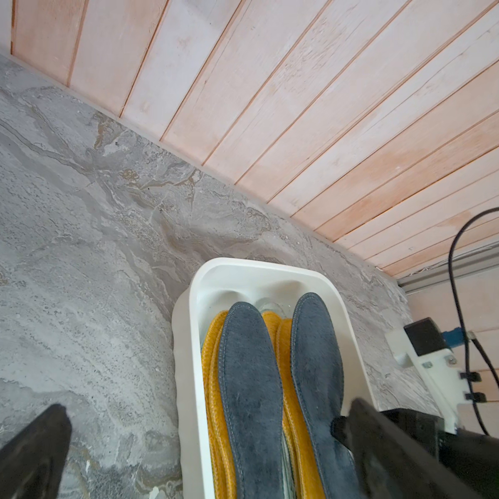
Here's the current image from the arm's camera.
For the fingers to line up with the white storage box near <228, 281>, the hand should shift 22 millimeters to the right.
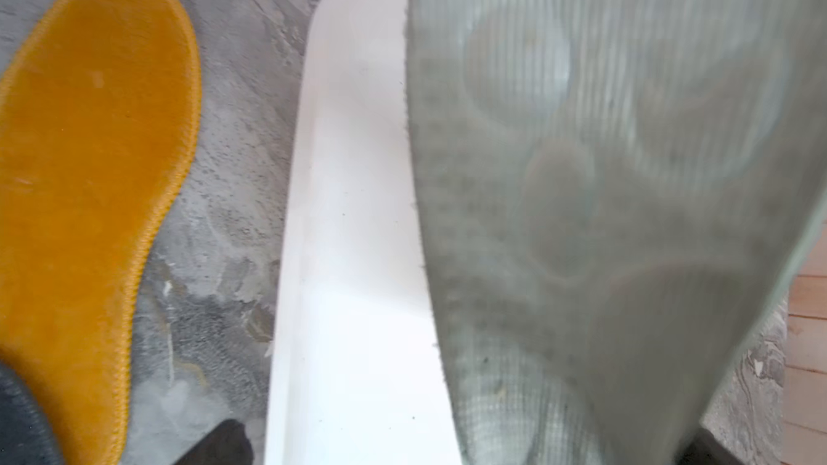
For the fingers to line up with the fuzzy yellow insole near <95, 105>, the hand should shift 172 millimeters to the left.
